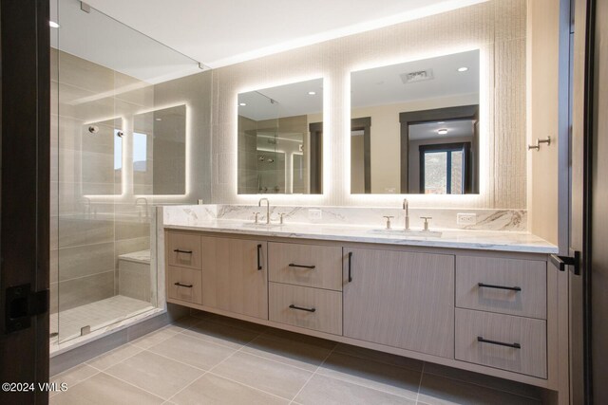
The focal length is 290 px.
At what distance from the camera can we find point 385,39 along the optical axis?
234cm

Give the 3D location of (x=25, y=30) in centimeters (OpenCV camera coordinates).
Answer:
(-45, -28, 47)

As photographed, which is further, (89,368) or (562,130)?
(89,368)

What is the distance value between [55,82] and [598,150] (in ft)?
9.82

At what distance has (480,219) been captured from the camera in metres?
2.02

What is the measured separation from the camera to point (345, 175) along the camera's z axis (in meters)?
2.48

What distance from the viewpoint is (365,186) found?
2410 millimetres

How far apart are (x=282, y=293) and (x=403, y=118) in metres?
1.61

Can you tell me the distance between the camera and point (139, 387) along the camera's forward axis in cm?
167

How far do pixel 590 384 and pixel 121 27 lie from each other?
331 centimetres

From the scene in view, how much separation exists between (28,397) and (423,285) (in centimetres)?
153

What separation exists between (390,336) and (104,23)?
3085 millimetres

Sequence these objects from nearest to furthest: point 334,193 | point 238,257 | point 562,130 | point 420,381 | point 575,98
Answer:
1. point 575,98
2. point 562,130
3. point 420,381
4. point 238,257
5. point 334,193

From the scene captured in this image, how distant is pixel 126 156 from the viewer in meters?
2.87

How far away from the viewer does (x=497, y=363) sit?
141 cm

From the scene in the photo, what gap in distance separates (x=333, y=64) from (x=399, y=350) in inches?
88.0

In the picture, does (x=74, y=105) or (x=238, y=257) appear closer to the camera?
(x=238, y=257)

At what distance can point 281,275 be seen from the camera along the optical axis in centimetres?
193

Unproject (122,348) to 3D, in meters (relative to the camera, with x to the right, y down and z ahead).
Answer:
(-1.31, 1.05, 2.10)

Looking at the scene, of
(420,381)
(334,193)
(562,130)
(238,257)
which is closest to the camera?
(562,130)

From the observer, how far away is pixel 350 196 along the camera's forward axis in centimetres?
247

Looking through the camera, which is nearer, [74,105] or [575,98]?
[575,98]

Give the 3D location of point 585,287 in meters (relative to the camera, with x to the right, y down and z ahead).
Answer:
(0.62, 0.19, 0.64)
